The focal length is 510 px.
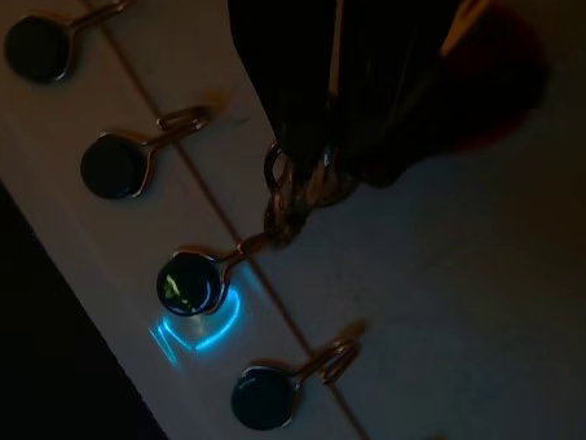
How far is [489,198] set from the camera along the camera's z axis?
152 millimetres

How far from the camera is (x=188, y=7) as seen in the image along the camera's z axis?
0.154 meters

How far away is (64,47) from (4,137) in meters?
0.038

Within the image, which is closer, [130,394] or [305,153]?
[305,153]

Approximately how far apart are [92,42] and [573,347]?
0.574 feet

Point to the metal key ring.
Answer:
[289,196]

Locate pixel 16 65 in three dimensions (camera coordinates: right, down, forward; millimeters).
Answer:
(-88, -49, 161)

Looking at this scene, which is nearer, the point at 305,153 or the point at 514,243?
the point at 305,153

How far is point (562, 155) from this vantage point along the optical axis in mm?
148

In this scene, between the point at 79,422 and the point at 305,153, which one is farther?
the point at 79,422

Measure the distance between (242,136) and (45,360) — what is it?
0.349 feet

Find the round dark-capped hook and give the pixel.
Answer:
(197, 278)

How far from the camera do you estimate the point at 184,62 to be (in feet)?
0.514

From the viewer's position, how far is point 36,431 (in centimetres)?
18.2

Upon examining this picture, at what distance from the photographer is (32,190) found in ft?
0.559

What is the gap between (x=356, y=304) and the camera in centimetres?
16.1

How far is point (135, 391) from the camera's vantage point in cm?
17.6

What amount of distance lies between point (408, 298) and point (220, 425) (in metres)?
0.076

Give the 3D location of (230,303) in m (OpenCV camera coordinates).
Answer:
(-0.020, 0.027, 0.165)
